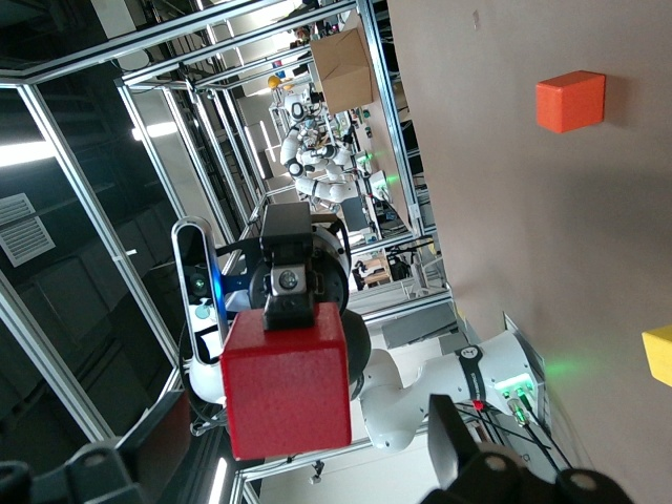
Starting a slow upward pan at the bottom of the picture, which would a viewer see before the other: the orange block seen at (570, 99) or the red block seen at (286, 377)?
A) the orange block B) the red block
B
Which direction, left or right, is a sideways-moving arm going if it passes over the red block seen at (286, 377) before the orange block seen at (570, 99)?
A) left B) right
B
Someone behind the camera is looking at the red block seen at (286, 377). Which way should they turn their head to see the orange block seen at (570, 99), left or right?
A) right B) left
A
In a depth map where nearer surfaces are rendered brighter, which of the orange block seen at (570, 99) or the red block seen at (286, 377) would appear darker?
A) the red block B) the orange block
B
